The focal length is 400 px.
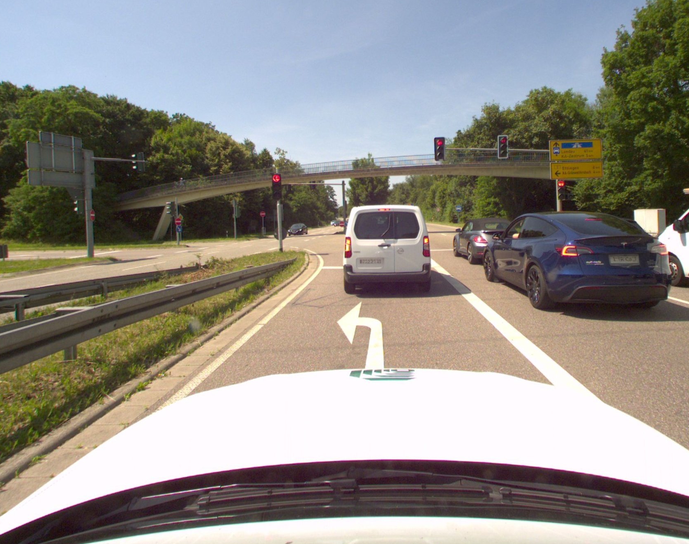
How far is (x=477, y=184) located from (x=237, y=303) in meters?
54.3

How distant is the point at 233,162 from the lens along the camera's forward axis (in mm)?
60811

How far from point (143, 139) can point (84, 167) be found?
39527mm

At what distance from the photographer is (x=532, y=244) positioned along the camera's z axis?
21.5ft

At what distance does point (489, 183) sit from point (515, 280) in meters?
42.8

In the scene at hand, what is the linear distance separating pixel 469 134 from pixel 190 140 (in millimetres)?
41973

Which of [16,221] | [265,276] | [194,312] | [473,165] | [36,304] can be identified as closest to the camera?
[194,312]

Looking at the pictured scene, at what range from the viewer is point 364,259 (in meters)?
7.88

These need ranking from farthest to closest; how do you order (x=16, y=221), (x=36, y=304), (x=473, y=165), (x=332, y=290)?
(x=16, y=221) → (x=473, y=165) → (x=332, y=290) → (x=36, y=304)

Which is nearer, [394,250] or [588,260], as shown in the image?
[588,260]

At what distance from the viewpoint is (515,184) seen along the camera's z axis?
129 ft

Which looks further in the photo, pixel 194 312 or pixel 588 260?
pixel 194 312

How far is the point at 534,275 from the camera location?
21.2 ft

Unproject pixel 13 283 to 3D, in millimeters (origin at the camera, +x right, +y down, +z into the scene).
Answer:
(-10667, 286, 14061)

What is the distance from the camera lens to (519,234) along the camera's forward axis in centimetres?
764

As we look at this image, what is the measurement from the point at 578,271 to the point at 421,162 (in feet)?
105

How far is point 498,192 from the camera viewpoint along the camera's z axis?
40.2 metres

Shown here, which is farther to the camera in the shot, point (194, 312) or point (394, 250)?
point (394, 250)

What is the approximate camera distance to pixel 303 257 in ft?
51.2

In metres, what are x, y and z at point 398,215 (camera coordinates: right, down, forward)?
(1.08, -1.12, 7.77)

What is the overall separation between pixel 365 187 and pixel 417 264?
42254mm

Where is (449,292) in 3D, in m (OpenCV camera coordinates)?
(2.09, 0.40, 7.84)

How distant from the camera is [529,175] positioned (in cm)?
3310
